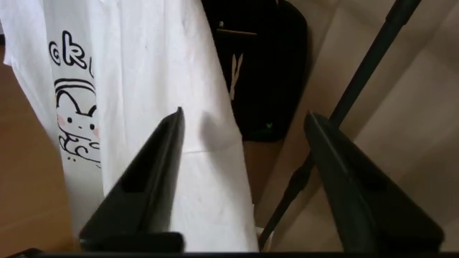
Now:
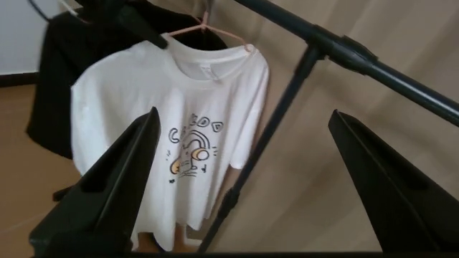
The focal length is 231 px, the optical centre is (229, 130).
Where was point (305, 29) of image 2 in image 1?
out of view
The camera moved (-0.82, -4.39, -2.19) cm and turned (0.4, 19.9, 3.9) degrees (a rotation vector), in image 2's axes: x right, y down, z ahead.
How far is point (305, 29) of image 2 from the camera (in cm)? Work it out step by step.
In image 1: out of view, so can't triangulate
Depth ~ 28.1 cm
